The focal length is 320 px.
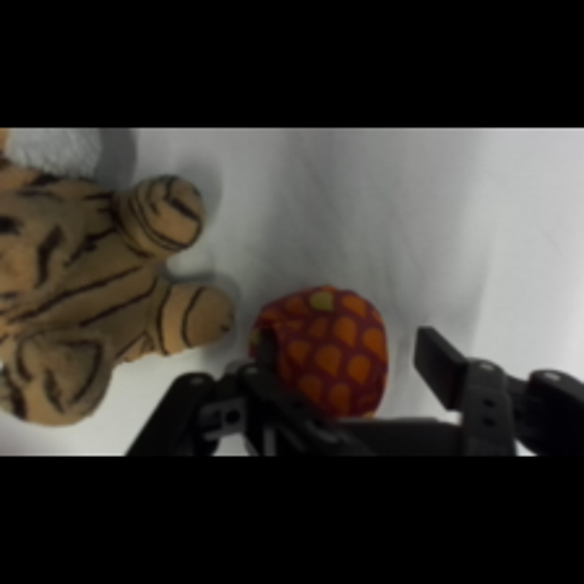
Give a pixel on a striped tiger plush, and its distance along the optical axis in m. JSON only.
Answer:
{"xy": [92, 301], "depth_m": 0.116}

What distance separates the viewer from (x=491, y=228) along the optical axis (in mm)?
172

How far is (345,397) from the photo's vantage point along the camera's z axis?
12.5 cm

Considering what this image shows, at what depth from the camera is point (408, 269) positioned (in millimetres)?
169

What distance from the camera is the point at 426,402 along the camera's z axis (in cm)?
18.1

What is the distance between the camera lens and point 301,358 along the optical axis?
0.411 ft

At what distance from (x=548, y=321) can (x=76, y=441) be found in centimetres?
26.6

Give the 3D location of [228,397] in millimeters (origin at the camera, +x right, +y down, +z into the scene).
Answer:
(-21, 33, 101)

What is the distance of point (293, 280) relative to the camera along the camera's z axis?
16.2 centimetres

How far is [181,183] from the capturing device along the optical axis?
4.50 inches

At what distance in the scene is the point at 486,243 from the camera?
0.173 metres

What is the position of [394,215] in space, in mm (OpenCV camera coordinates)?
(53, -42, 165)

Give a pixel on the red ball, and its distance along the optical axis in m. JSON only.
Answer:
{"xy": [324, 350], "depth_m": 0.126}

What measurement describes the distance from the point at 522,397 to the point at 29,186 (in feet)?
0.617

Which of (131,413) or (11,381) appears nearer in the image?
(11,381)

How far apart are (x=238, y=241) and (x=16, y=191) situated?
8.9 cm

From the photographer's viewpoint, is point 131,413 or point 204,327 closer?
point 204,327

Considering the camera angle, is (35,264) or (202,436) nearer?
(35,264)

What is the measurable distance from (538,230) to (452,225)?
0.171 ft
